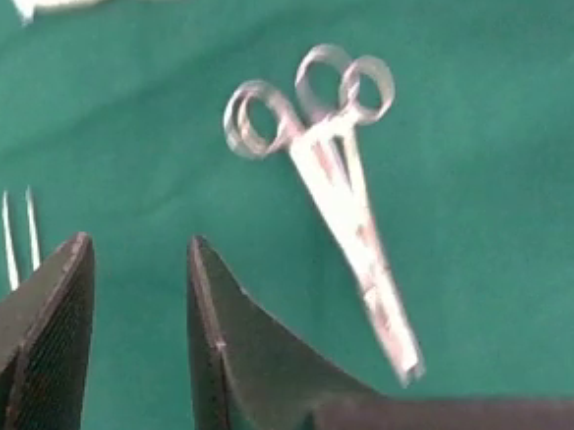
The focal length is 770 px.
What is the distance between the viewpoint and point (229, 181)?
13.74 inches

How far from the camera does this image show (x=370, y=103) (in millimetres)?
373

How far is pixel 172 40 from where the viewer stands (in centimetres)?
33.9

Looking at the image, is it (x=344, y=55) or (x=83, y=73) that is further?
(x=344, y=55)

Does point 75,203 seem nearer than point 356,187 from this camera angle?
Yes

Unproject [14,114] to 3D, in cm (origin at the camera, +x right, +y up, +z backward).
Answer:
(-11.6, 4.3, -31.5)

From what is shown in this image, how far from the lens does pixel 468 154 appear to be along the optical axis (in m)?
0.392

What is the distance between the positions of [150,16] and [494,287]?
211 millimetres

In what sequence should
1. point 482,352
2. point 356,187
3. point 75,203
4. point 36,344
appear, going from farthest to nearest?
point 482,352
point 356,187
point 75,203
point 36,344

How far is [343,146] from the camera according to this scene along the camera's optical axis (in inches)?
14.44

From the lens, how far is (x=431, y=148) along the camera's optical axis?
385 mm

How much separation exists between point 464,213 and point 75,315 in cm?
29.5

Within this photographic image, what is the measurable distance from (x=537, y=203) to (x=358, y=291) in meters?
0.106

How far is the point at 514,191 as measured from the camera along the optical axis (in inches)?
15.78

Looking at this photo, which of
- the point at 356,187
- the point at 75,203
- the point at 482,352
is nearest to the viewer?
the point at 75,203

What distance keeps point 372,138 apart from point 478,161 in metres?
0.057

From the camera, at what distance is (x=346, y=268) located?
369 mm

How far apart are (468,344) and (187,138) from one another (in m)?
0.169

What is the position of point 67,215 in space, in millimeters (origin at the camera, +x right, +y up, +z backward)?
(-94, 0, -324)

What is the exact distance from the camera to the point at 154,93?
336 millimetres

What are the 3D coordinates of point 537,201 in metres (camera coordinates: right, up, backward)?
(0.123, 0.008, -0.405)

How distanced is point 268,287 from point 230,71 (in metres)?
0.100
